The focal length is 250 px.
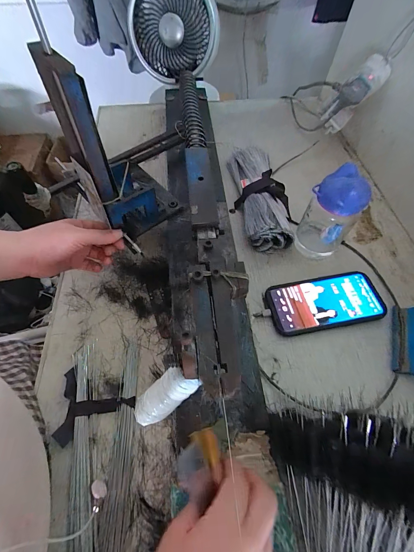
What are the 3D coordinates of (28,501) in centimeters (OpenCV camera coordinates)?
(-14.8, 18.7, 21.0)

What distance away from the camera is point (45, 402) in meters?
0.314

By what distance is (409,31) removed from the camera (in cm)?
39.3

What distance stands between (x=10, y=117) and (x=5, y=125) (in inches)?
1.77

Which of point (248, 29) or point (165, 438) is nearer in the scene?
point (165, 438)

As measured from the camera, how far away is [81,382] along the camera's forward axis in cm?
33.1

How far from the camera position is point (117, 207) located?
0.329 m

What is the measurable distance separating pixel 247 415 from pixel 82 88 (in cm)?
35.9

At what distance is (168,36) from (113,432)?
0.852 metres

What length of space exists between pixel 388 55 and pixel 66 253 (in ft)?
1.956

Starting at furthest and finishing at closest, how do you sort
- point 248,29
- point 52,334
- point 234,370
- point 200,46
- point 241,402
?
point 248,29, point 200,46, point 52,334, point 241,402, point 234,370

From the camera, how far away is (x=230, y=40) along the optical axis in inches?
41.41

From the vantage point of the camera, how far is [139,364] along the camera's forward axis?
344 millimetres

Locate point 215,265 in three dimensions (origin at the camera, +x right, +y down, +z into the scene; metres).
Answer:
(0.008, -0.010, 0.241)

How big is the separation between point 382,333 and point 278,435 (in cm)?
21.9

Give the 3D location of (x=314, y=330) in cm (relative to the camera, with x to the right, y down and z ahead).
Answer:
(15.1, 7.6, 35.7)

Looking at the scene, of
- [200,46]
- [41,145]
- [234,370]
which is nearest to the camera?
[234,370]

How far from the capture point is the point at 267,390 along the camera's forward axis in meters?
0.323

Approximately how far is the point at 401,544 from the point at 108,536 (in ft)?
0.875

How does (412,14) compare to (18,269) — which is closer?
(18,269)

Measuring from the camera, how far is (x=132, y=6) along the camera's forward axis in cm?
60.3

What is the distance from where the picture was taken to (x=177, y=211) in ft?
1.338
